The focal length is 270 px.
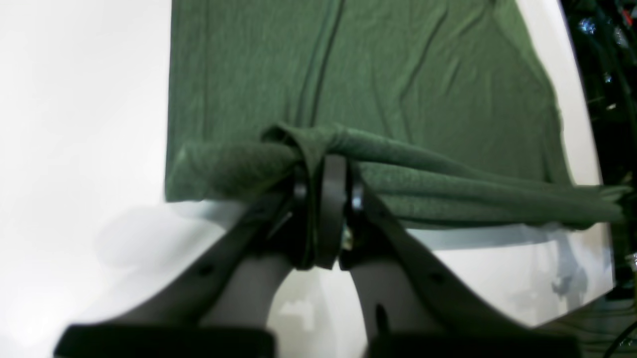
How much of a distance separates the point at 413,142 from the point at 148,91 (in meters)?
0.26

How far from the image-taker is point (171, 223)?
185mm

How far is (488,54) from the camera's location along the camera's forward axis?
0.43 metres

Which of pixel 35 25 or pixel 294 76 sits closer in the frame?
pixel 35 25

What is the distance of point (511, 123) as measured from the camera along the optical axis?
426mm

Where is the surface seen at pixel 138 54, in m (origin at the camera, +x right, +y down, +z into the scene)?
(-0.131, -0.091, 0.190)

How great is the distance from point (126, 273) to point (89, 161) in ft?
0.24

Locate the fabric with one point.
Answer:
(319, 149)

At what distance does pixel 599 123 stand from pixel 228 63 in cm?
83.7

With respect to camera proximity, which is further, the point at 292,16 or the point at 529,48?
the point at 529,48

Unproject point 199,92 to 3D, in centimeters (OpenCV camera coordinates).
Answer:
(-9.5, -6.8, 20.7)

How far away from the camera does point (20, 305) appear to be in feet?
0.47

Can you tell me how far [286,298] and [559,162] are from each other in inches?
21.82

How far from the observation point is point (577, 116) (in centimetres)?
58.7

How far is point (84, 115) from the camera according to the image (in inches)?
6.68

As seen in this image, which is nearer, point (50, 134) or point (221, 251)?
point (221, 251)

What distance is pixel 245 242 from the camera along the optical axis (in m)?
0.07

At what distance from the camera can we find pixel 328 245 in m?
0.10
